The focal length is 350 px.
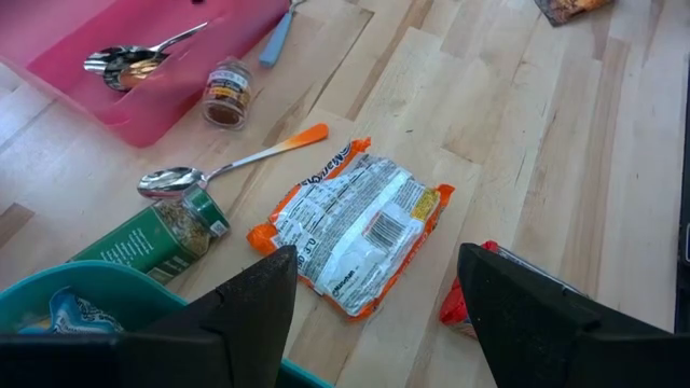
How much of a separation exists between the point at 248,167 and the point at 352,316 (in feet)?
0.530

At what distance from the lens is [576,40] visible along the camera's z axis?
415 mm

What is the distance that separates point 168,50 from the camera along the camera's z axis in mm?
364

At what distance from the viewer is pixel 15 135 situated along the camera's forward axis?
1.040ft

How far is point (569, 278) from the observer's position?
11.60 inches

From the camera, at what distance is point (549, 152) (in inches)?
13.62

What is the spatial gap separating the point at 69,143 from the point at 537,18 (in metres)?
0.529

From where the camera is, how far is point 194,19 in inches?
15.27

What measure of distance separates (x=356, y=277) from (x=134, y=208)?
0.200m

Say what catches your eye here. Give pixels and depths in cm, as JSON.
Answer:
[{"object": "noodle packet", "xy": [350, 220], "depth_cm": 26.2}]

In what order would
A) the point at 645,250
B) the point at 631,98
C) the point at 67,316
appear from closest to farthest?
the point at 67,316
the point at 645,250
the point at 631,98

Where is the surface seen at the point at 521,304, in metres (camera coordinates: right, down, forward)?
(0.037, 0.023, 0.074)

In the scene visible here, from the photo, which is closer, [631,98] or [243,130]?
[243,130]

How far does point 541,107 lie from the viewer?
1.212 ft

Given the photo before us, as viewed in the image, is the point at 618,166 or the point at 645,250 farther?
the point at 618,166

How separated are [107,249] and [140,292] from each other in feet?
0.246

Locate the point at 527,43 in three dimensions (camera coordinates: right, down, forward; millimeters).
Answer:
(211, -181, 407)

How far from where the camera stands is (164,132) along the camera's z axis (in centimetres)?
32.5
